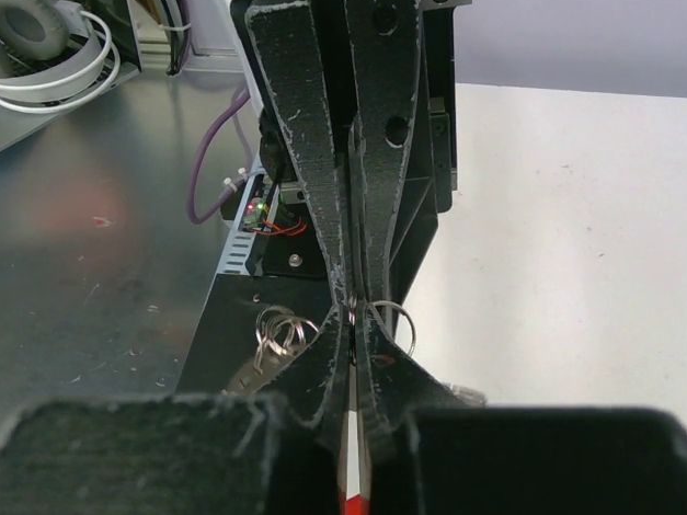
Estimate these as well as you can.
**Question:** depth from camera for pixel (438, 232)
Answer in mm.
**Answer:** 519

**Question:** depth from camera for pixel (611, 66)
Answer in mm.
**Answer:** 673

**Question:** depth from camera for pixel (343, 229)
Answer in mm.
**Answer:** 167

**Question:** depth from camera for pixel (125, 195)
Answer in mm.
**Answer:** 573

**Question:** depth from camera for pixel (559, 348)
Answer in mm.
**Answer:** 432

